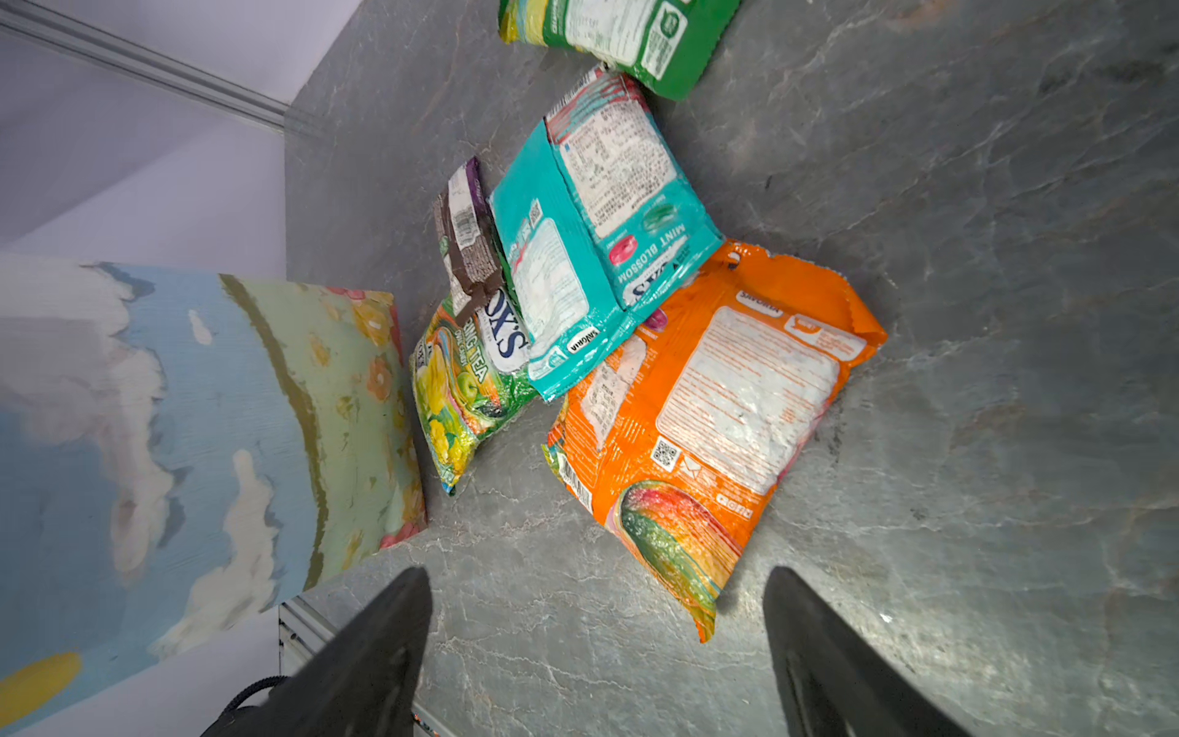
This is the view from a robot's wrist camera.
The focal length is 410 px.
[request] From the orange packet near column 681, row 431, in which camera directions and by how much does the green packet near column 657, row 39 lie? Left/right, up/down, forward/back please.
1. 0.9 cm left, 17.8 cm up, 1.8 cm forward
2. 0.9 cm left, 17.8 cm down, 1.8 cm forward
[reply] 1. 0.9 cm left, 17.8 cm up, 1.8 cm forward
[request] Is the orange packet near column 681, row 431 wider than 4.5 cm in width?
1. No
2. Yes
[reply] 2. Yes
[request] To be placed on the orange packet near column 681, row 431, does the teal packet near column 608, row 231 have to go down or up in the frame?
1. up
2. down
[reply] 2. down
